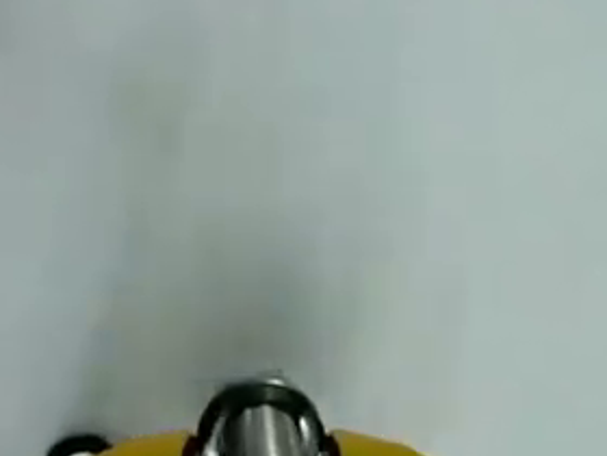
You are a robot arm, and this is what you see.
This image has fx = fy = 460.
> Measure how far pixel (313,328) and pixel (135,11) are from each other. [metres]
0.13
> Pixel (59,257) and pixel (326,226): distance? [metres]
0.09
> Pixel (462,294) and pixel (133,394): distance? [metres]
0.11
> Which is further off, pixel (133,394) or pixel (499,205)?
pixel (499,205)
> What depth would a depth sensor at the camera report for pixel (59,257)? [metres]
0.13
> From the camera, how far is pixel (313,328)? [metres]
0.14
> i need the depth for pixel (135,11)
[metres]
0.15
